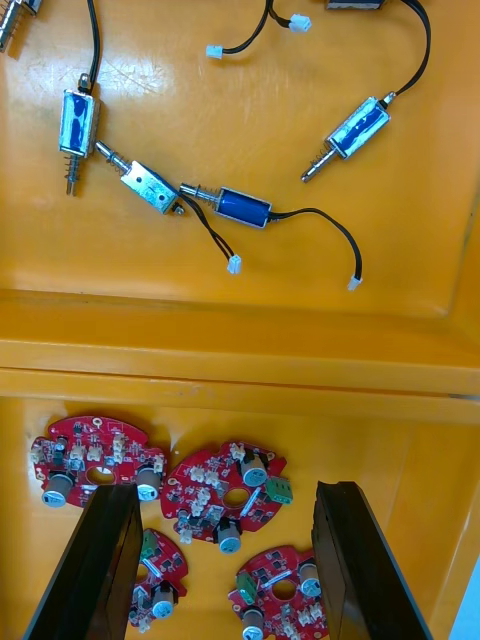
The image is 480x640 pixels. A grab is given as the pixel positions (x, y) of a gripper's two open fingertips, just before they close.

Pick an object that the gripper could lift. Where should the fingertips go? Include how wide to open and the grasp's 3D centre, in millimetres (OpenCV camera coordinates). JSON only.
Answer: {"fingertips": [[59, 98], [186, 208]], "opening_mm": 87, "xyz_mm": [-58, -85, 216]}

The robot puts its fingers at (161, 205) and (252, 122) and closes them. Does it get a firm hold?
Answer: No

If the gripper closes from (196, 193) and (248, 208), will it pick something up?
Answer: No

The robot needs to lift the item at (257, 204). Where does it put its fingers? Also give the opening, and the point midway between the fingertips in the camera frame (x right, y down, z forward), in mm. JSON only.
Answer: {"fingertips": [[214, 232], [235, 169]], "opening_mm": 37, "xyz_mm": [-3, -62, 225]}

